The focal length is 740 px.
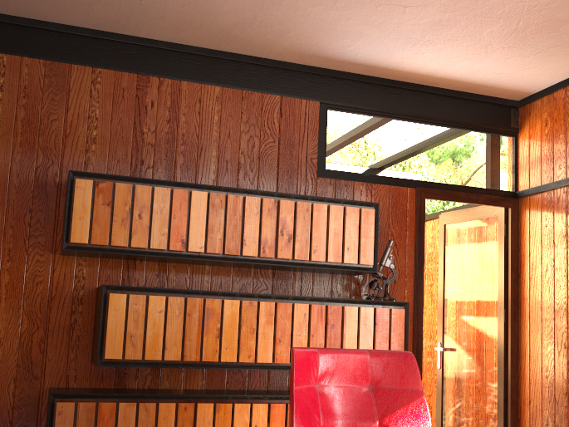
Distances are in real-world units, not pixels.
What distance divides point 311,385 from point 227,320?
2.77ft

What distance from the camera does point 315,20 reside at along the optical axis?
3.74 metres

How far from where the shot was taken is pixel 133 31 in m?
4.01

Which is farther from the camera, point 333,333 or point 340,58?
point 340,58

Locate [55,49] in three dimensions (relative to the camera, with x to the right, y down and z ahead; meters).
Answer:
(-1.21, -0.86, 3.94)

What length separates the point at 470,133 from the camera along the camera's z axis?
472 cm

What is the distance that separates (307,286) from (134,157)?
120 cm

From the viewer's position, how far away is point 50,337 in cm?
374

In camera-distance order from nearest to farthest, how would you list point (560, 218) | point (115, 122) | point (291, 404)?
point (291, 404), point (115, 122), point (560, 218)

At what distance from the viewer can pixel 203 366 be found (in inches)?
144

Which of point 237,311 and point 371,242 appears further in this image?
point 371,242

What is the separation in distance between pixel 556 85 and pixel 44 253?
3116 mm

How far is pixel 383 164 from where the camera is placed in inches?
177

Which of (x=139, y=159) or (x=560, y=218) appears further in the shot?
(x=560, y=218)

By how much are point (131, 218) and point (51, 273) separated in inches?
20.9

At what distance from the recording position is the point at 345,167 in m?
4.41

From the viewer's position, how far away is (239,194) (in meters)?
3.85

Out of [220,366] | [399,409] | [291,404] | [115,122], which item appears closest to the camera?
[291,404]

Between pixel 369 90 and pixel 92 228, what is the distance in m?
1.90

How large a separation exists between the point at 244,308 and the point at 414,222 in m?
1.31

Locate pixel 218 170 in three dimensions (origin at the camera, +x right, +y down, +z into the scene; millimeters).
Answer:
(-371, -238, 4137)

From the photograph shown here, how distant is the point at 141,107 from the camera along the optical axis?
4.05m

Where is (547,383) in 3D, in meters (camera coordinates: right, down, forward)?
(1.56, 1.00, 4.29)
